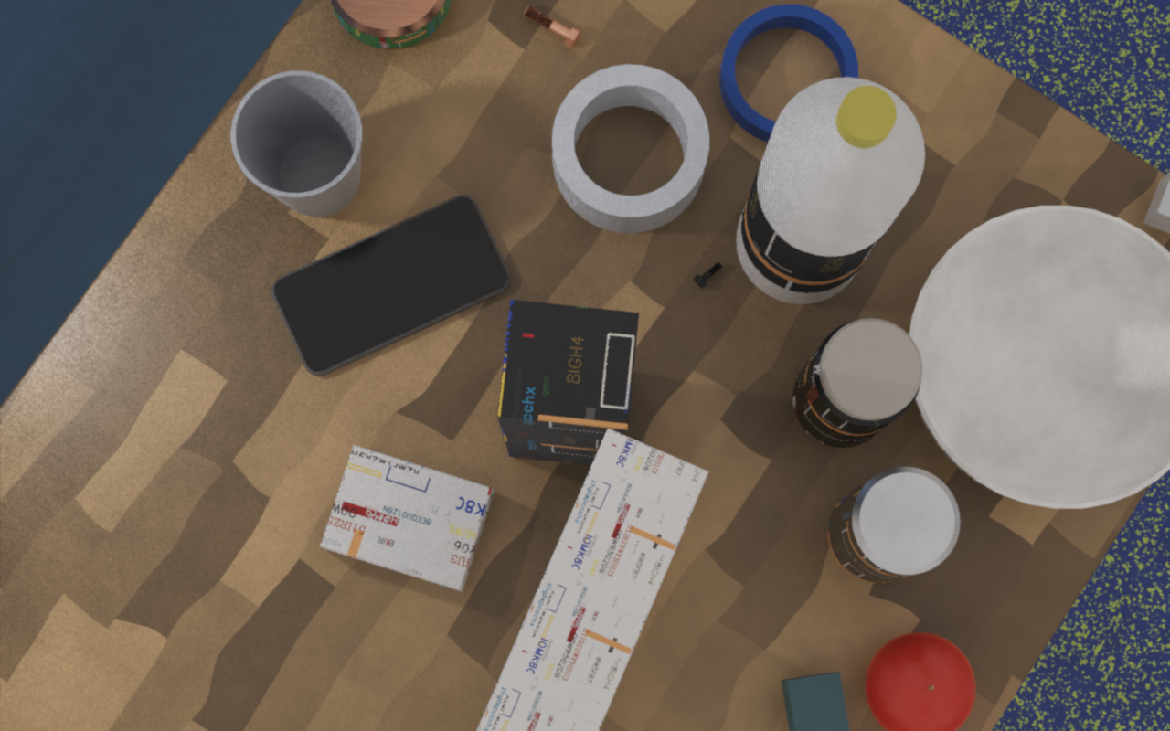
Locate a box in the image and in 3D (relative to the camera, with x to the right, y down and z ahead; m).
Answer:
[408, 518], at (-0.116, 0.100, 1.279)

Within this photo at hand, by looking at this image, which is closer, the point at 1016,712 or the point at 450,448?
the point at 450,448

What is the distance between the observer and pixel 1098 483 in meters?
1.273

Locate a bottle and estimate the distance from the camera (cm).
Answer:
[828, 188], 108.0 cm

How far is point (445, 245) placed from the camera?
4.356 feet

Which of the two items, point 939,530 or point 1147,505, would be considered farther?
point 1147,505

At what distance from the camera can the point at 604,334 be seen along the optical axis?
1110 millimetres

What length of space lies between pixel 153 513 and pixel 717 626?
384 mm

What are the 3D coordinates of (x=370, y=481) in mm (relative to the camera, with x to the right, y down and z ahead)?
(-141, 76, 1283)

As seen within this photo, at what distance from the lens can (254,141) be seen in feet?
4.193

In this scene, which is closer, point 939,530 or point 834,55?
point 939,530

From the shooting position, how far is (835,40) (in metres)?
1.336

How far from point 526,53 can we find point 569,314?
0.311 meters

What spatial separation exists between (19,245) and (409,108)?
1.424 feet

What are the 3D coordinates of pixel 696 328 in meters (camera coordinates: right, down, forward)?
(0.076, -0.025, 1.328)

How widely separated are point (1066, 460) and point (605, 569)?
0.417 meters

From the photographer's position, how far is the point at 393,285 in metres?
1.323

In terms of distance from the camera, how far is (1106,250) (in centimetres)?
129.4

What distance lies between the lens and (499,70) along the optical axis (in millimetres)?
1355
